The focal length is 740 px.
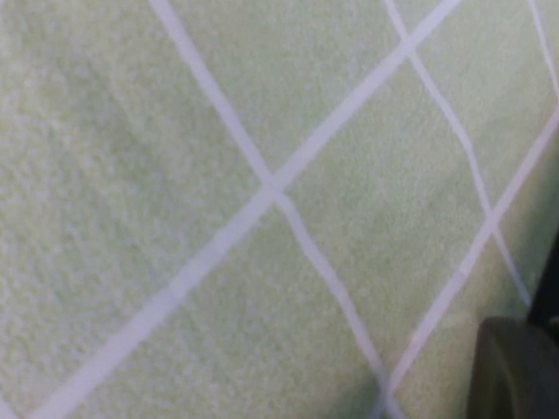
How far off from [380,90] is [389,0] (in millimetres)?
18

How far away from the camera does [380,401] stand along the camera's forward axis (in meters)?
0.12

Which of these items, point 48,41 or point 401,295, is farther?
point 401,295

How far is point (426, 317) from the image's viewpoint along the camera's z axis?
12.7cm

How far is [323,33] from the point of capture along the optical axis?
0.388 feet

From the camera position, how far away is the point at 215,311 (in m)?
0.10

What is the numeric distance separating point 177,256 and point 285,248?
0.02 meters

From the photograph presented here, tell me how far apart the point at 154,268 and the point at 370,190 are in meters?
0.04

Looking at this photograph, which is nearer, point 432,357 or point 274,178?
point 274,178

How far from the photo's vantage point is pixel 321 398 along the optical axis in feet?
0.35

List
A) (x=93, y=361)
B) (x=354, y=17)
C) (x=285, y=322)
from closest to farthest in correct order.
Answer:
(x=93, y=361), (x=285, y=322), (x=354, y=17)

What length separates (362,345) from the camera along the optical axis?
114 mm

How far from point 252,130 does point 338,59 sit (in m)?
0.02

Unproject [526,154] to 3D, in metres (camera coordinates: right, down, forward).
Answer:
(0.052, -0.012, 0.160)

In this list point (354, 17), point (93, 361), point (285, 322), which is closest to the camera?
point (93, 361)

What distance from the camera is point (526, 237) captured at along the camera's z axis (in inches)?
6.15

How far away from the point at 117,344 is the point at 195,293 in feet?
0.04

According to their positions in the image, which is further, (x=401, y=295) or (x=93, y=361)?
(x=401, y=295)

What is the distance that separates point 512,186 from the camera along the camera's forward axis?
15.5 cm

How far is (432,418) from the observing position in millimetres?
125

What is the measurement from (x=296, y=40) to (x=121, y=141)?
3.7 centimetres

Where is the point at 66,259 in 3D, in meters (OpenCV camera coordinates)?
(-0.024, 0.006, 0.082)

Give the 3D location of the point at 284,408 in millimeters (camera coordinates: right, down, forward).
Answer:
(1, 27, 101)
